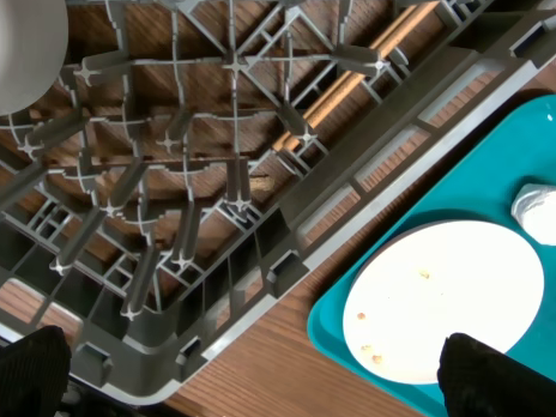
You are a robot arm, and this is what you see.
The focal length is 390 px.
the point at (380, 408) depth value	45 cm.
the point at (58, 267) z-depth	23 cm.
the point at (62, 321) observed depth	27 cm.
the point at (301, 36) camera distance	27 cm.
true distance the point at (296, 65) to the point at (231, 18)	5 cm.
